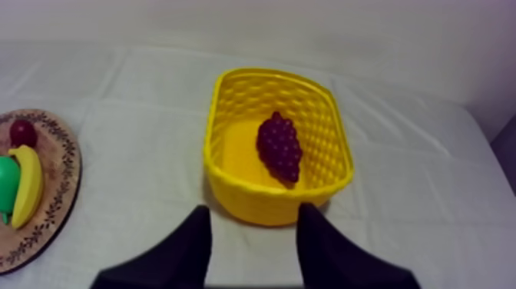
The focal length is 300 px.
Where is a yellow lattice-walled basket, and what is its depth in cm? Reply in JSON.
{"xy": [229, 84], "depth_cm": 42.8}
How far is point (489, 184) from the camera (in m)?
0.539
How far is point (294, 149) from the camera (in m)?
0.427
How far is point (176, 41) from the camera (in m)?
0.598
